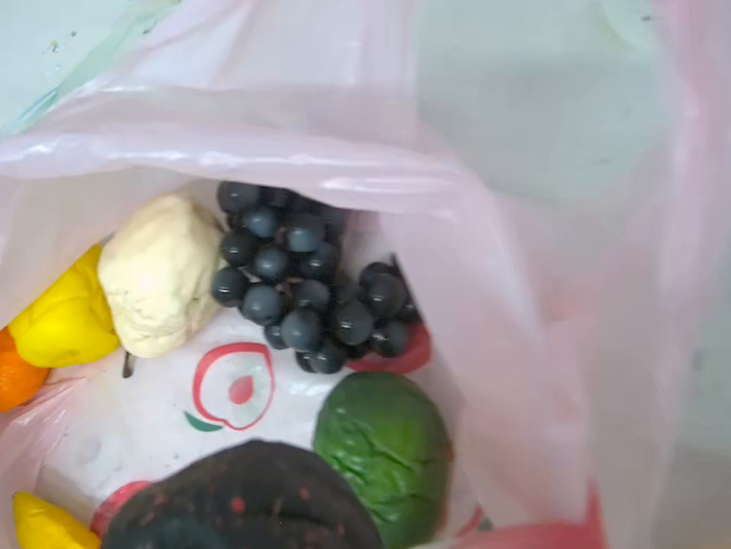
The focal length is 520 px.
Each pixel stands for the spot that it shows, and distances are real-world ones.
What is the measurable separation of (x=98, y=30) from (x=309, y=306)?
0.321m

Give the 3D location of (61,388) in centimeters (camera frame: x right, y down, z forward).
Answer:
(-18.4, 6.4, 28.1)

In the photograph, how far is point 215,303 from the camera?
252 millimetres

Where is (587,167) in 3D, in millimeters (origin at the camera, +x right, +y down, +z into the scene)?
(97, -45, 262)

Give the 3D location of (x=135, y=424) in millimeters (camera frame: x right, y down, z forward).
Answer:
(-129, 78, 269)

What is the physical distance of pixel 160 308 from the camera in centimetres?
23.0

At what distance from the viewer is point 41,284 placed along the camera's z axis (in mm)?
232

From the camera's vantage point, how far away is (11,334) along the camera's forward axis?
0.247 metres

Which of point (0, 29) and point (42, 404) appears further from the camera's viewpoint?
point (0, 29)

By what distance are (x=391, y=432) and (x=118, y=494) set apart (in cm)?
16.6

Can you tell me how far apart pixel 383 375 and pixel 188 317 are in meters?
0.098

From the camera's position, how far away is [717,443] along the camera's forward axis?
21.9cm

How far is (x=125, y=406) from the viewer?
0.899 ft

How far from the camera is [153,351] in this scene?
0.839 ft

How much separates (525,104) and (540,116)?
0.033 feet

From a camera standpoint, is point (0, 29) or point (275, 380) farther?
point (0, 29)

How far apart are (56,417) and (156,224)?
142 millimetres

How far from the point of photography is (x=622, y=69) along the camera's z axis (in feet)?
0.900

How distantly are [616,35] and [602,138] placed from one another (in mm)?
54

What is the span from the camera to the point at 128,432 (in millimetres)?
269
